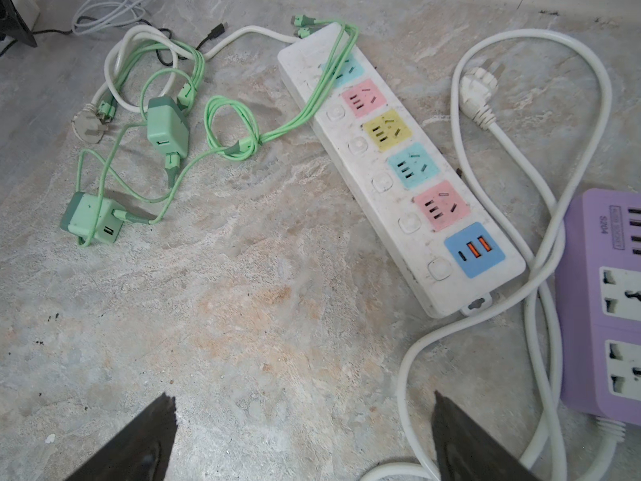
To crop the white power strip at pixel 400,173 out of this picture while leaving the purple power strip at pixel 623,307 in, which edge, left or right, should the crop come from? Left.
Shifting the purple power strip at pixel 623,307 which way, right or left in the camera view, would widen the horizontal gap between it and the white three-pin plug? Right.
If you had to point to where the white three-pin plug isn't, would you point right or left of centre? Left.
